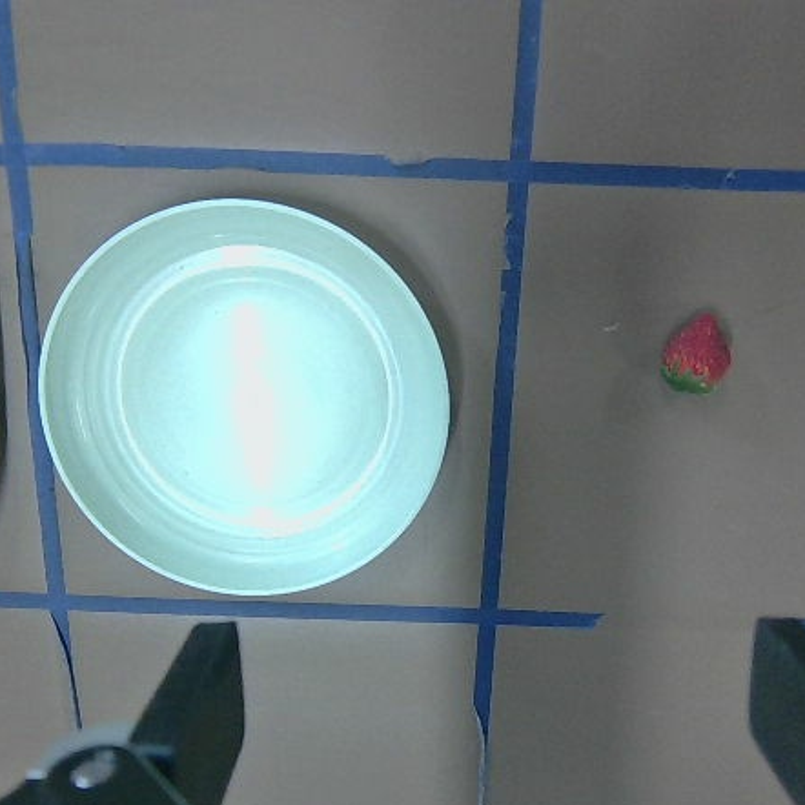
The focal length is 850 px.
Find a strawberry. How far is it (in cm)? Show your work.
Pixel: (696, 359)
Edges: (670, 384), (722, 333)
Size in the image = √((722 − 670)² + (384 − 333)²) = 73 px
Physical size ≈ 3.4 cm
Distance = focal length × physical size / size in the image = 850 × 3.4 / 73 = 39.6 cm
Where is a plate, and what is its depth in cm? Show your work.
Pixel: (243, 377)
Edges: (46, 331), (440, 463)
Size in the image = √((440 − 46)² + (463 − 331)²) = 416 px
Physical size ≈ 19.7 cm
Distance = focal length × physical size / size in the image = 850 × 19.7 / 416 = 40.3 cm
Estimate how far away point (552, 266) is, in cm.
41.4
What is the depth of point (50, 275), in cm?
41.5
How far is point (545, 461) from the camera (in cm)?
44.4
